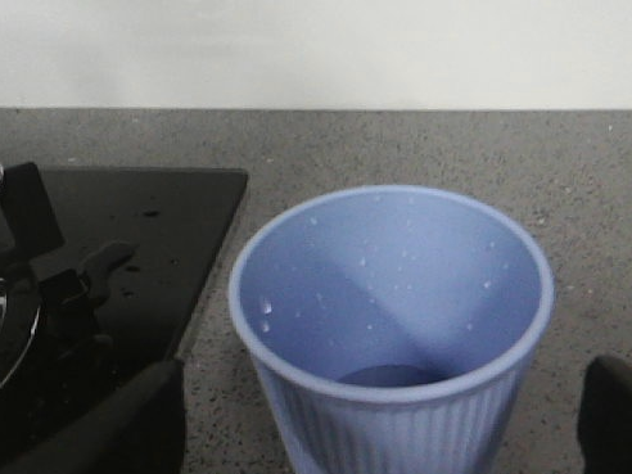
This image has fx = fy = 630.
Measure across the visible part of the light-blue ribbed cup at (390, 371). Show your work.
Real size: about 7.7 cm
Endpoints: (230, 311), (510, 416)
Apparent size = sqrt((510 - 230)^2 + (416 - 311)^2) = 299 px
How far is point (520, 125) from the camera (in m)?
0.47
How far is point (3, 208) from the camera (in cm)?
29.7
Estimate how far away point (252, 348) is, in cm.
14.9
